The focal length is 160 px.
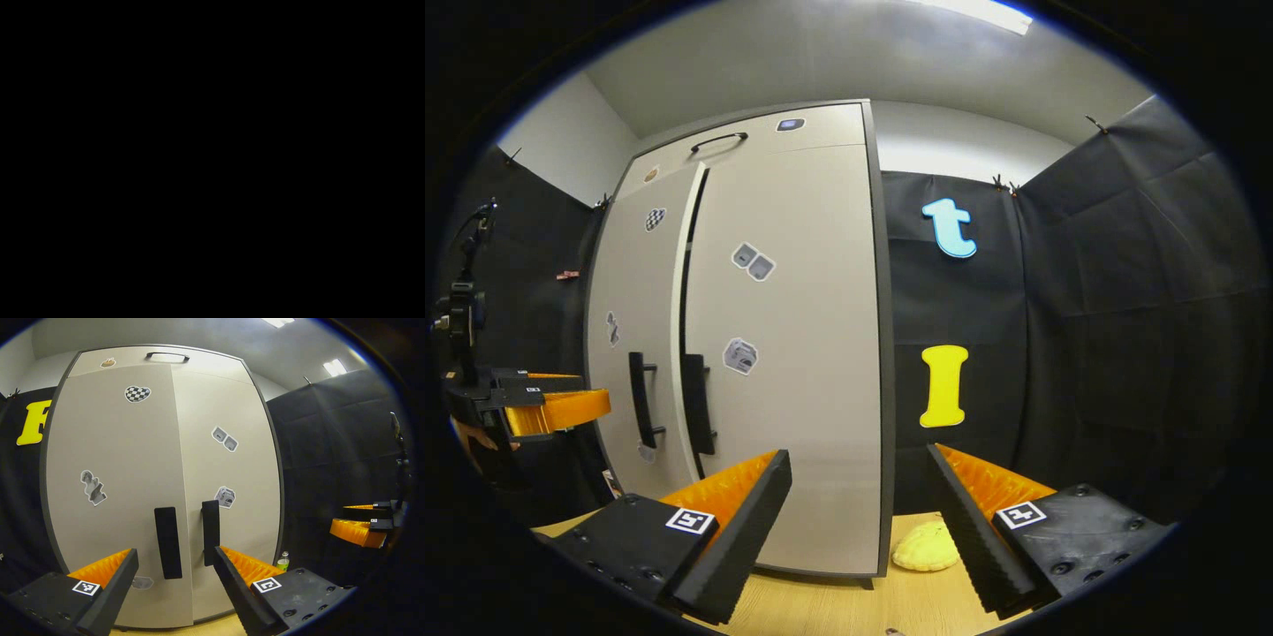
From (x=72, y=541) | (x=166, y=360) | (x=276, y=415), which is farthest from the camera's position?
(x=276, y=415)

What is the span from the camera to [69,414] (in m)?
0.180

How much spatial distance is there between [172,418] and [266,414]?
28.2cm

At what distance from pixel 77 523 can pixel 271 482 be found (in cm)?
41.3

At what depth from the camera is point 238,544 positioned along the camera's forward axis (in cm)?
32.7

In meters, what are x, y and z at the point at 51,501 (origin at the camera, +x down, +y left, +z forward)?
(0.051, 0.268, 0.160)

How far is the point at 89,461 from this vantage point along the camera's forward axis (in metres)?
0.194

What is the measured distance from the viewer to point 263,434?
0.377 meters

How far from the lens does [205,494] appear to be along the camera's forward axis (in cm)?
29.8

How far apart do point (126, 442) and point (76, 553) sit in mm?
246

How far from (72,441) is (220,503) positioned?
1.018 ft

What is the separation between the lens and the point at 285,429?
4.001 feet

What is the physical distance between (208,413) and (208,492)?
192mm

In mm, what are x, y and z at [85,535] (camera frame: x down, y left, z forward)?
(114, 201, 180)

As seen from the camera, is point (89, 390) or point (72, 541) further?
point (89, 390)

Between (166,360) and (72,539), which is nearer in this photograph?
(72,539)

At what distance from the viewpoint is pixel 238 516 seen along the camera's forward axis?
1.072 feet

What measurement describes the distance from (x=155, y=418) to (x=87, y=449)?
0.424 ft

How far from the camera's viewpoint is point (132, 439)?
220 mm

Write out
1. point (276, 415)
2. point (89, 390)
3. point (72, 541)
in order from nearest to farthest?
point (72, 541) < point (89, 390) < point (276, 415)

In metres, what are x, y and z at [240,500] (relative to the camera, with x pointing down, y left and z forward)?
(0.054, -0.060, 0.330)

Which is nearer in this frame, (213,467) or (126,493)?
(126,493)

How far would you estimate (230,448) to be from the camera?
0.331m
